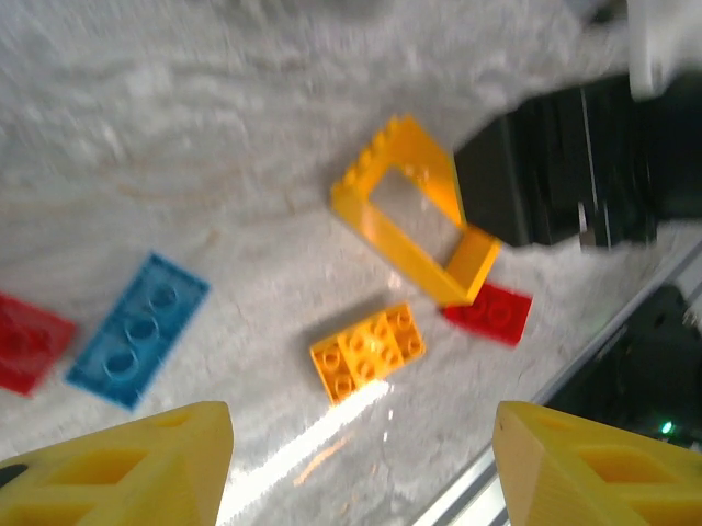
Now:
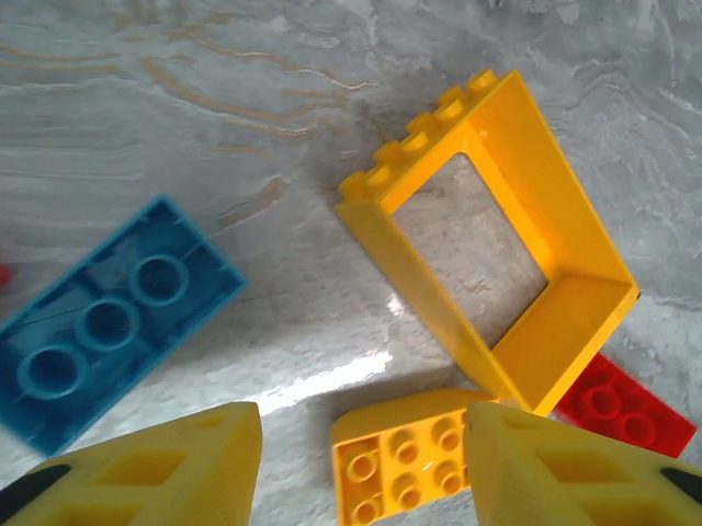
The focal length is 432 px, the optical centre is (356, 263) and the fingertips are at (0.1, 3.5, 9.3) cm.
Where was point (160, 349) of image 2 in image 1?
[174, 337]
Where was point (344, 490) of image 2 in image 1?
[325, 376]
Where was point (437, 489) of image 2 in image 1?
[384, 365]
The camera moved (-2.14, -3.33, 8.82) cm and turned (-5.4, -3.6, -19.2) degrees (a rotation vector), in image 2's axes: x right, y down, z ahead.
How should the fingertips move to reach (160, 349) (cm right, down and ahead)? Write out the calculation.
In image 1: (174, 337)
Lens distortion: small
Corrected for the turn = (174, 337) rotated by (5.4, 3.6, 19.2) degrees = (199, 238)
Parallax in y = 238 − 349 = -111 px
Pixels from centre = 238 − 263 = -25 px
Depth = (focal length × move down − pixels from centre × move ahead) / parallax = (432 × (-3.33) − (-25) × 8.82) / (-111) = (-1438.56 − (-220.5)) / (-111) = -1218.06 / (-111) = 11.0 cm
Right of the camera = (x − centre x) × depth / focal length = (160 − 356) × 11.0 / 432 = -5.0 cm
Down from the camera = (y − centre y) × depth / focal length = (349 − 263) × 11.0 / 432 = 2.2 cm
Offset = (right, down, depth) − fingertips = (-5.0, 2.2, 11.0) − (0.1, 3.5, 9.3) = (-5.1, -1.3, 1.7) cm
Between the fingers? no
